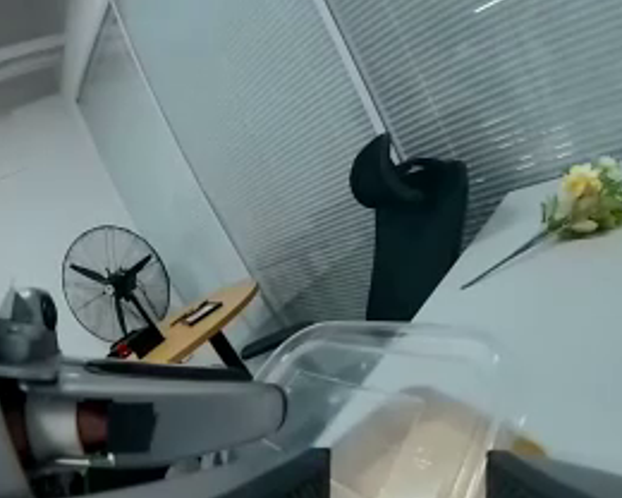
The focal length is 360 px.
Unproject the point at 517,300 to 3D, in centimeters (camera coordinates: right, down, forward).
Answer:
(24.5, 6.0, 38.1)

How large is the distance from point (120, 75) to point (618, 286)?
2.35 meters

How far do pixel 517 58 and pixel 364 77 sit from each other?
0.44 m

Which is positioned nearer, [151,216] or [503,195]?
[503,195]

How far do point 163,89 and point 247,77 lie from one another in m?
0.62

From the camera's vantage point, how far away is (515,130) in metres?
0.78

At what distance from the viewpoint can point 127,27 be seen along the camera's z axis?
168.5 cm

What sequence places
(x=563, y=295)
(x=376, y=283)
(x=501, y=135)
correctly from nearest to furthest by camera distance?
1. (x=563, y=295)
2. (x=501, y=135)
3. (x=376, y=283)

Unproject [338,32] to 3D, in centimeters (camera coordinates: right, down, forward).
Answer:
(5.6, -62.8, 98.6)

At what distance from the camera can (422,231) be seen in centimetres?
74.9

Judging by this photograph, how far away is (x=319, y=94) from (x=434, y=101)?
38.6 centimetres

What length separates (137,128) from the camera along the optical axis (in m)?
2.00

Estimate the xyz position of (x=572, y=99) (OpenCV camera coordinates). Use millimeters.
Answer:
(573, -362, 659)

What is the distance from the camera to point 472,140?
0.87m

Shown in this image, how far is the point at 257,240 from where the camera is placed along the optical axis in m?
1.70

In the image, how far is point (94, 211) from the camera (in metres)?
2.53

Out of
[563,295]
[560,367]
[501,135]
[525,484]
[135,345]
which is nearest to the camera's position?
[525,484]

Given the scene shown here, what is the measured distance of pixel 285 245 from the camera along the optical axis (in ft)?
5.17

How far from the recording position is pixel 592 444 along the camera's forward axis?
0.557ft

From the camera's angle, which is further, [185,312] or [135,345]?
[185,312]

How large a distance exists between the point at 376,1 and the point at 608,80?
0.62 m

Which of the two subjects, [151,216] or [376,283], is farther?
[151,216]

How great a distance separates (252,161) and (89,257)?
139.2cm
